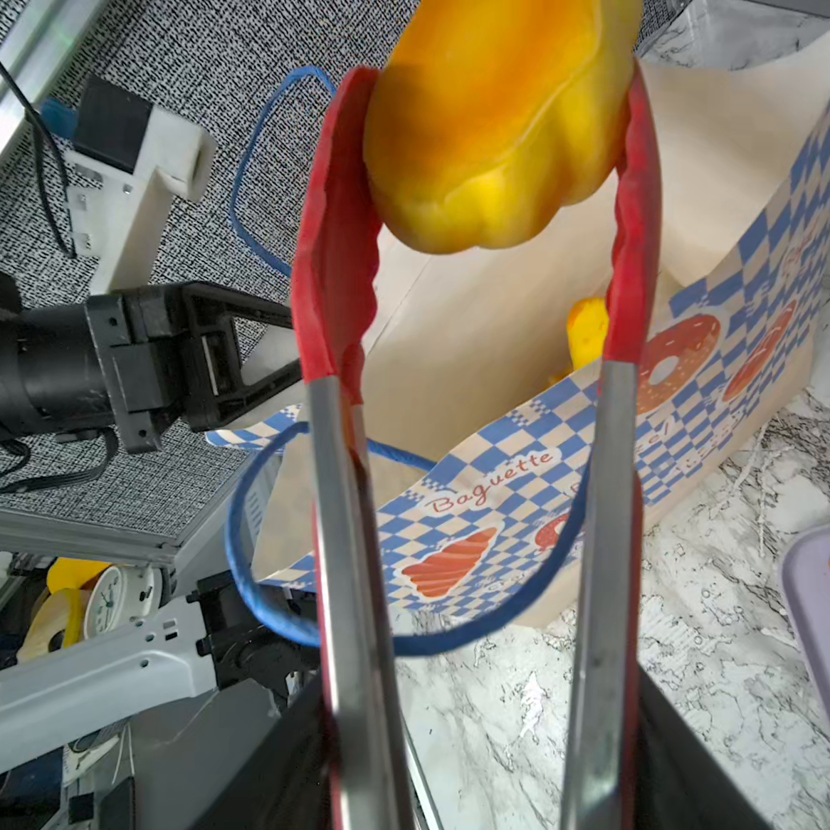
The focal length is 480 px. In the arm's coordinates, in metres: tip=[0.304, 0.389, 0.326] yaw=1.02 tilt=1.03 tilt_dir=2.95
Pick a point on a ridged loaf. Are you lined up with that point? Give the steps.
Ridged loaf: pixel (500, 126)
Where the gripper would land, going straight down: (477, 683)
Gap right in the image: about 0.027 m
Gap up in the image: about 0.094 m
Image right, in the arm's axes = (cos(yaw), sin(yaw)) = (cos(1.02), sin(1.02)) = (0.523, 0.852)
Image up, in the arm's axes = (-sin(yaw), cos(yaw)) = (-0.852, 0.523)
Move = gap right * image right + gap up * image up = 0.027 * (0.523, 0.852) + 0.094 * (-0.852, 0.523) = (-0.066, 0.072) m
Target = tip + move = (0.304, 0.389) + (-0.066, 0.072) = (0.238, 0.461) m
Length of the move = sqrt((-0.066)^2 + 0.072^2) = 0.098 m
Lined up (within 0.02 m)? 0.098 >= 0.02, so no
